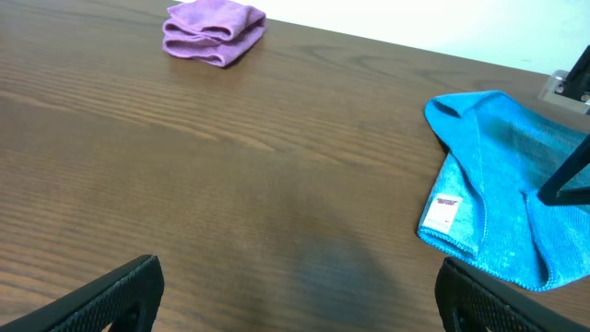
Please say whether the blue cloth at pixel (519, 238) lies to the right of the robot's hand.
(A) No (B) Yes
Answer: (B) Yes
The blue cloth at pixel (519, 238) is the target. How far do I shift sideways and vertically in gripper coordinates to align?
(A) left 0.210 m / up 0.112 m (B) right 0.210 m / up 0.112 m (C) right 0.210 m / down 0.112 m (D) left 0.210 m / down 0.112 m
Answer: (C) right 0.210 m / down 0.112 m
